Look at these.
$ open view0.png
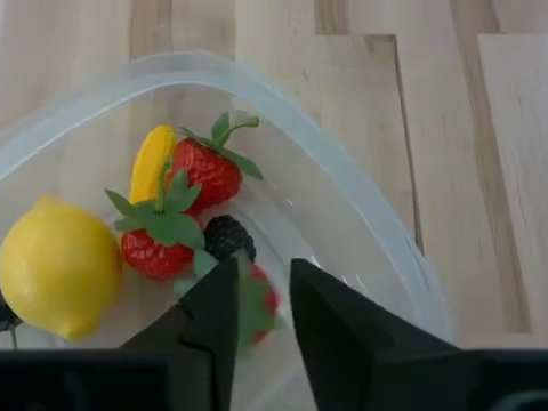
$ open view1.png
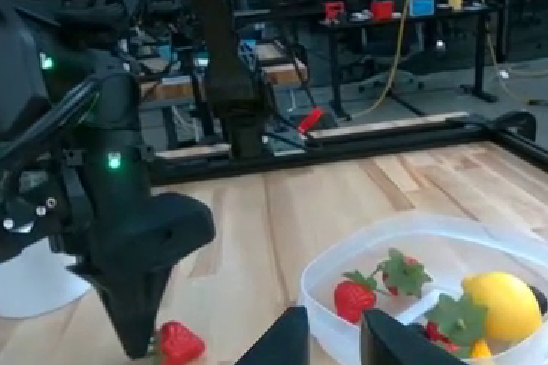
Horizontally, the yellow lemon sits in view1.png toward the right.
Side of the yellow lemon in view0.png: left.
